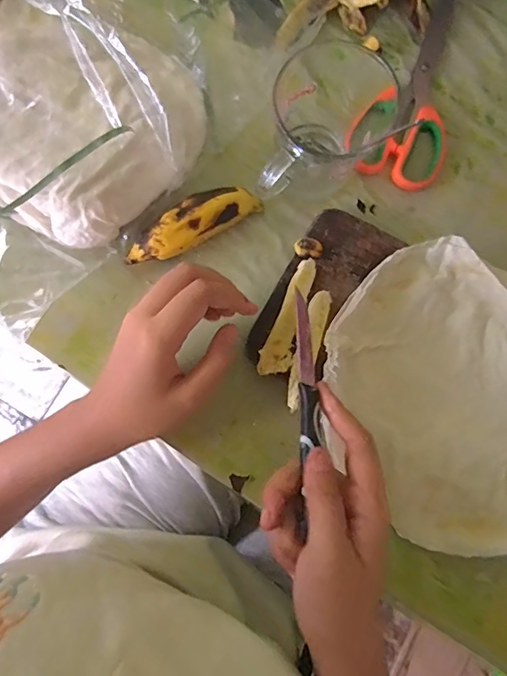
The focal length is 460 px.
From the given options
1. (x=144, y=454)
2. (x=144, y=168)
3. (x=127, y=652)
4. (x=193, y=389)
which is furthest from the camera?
(x=144, y=454)

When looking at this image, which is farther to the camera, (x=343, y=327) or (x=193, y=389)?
(x=343, y=327)

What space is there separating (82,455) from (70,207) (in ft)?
0.55

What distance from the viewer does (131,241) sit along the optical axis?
1.104 ft

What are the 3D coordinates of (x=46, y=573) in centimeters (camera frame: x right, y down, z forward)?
(-11.1, 12.5, 25.1)

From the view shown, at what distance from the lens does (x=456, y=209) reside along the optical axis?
0.37 meters

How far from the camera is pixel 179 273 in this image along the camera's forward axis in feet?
0.91

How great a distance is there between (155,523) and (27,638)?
24.9 centimetres

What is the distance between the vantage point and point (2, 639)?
0.21 m

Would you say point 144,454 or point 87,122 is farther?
point 144,454

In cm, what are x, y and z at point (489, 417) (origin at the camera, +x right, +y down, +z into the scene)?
(16.3, 5.4, 33.9)

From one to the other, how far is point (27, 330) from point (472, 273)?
1.070 feet

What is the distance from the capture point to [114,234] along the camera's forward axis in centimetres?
33.7

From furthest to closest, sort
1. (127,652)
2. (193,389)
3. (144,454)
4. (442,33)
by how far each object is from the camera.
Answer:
(144,454) > (442,33) > (193,389) > (127,652)

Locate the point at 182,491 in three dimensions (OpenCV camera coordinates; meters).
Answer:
(-0.071, 0.150, 0.468)

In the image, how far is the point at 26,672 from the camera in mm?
203

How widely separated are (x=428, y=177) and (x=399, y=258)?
0.09m

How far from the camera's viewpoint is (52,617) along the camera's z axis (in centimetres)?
23.0

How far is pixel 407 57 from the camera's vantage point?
1.241 ft

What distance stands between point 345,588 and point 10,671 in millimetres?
158

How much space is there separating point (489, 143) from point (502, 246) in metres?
0.09

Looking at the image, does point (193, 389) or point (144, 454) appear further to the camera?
point (144, 454)

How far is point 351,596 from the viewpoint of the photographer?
0.25m
